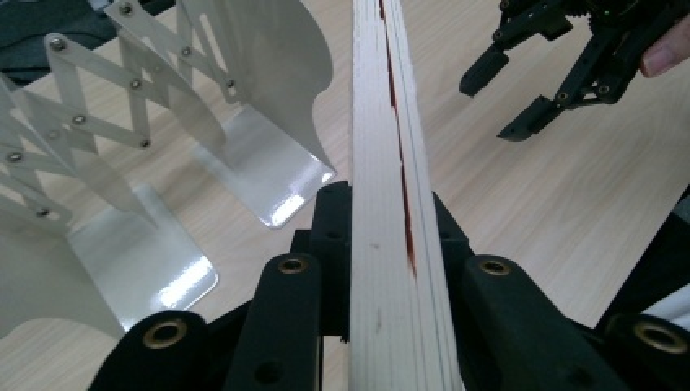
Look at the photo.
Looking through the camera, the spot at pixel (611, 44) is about 21.4cm away.
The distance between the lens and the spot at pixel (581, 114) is 37.6cm.
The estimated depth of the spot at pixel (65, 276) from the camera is 28.4cm.
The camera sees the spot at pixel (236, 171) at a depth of 35.6cm.
